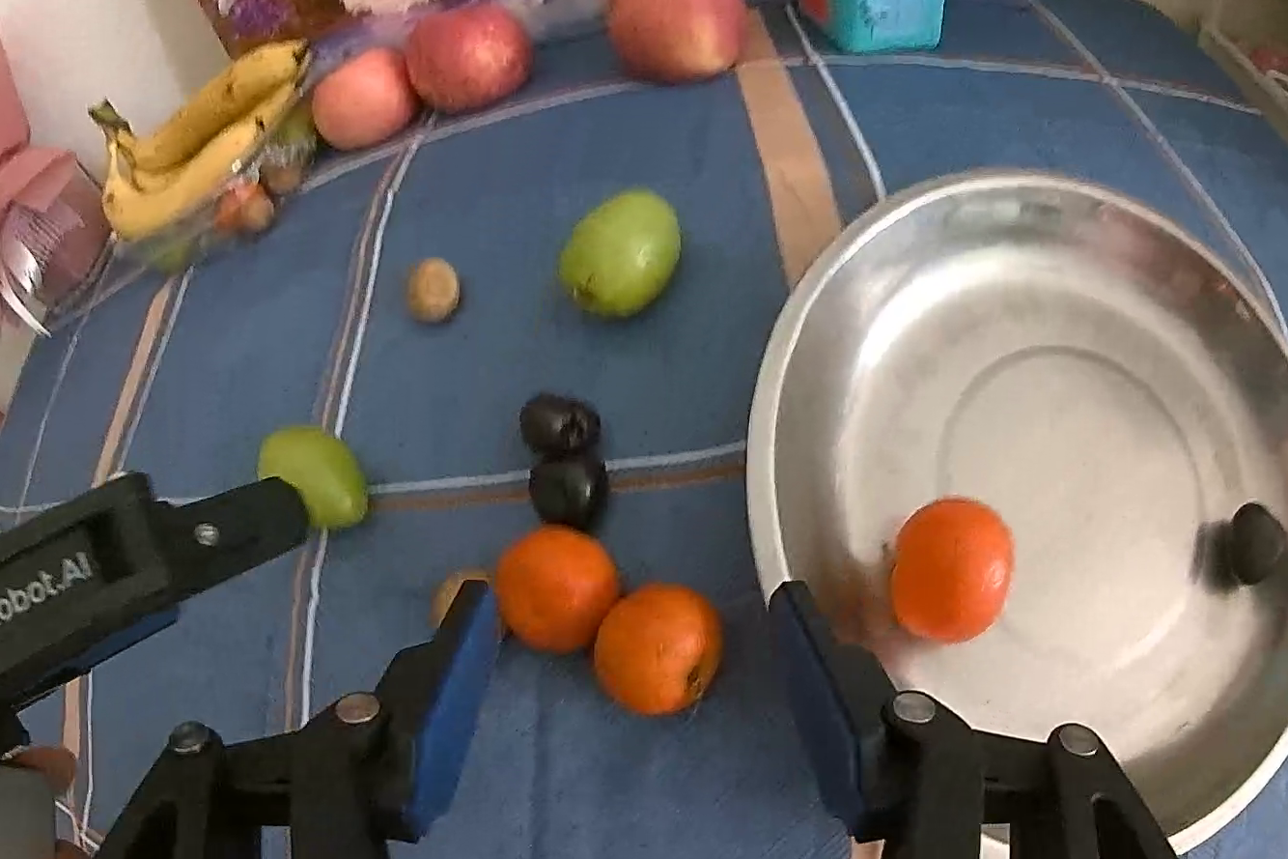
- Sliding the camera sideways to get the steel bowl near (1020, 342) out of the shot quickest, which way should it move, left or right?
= left
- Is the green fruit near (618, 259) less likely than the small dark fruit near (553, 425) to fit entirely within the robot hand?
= yes
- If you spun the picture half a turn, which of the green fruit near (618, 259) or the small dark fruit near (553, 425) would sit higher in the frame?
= the small dark fruit
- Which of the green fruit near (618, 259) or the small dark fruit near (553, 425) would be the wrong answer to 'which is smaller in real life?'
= the green fruit
